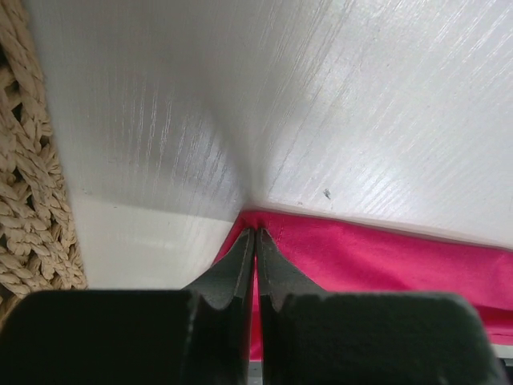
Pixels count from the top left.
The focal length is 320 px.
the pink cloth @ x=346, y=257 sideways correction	4.9cm right.
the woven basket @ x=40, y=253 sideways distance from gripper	7.7cm left.
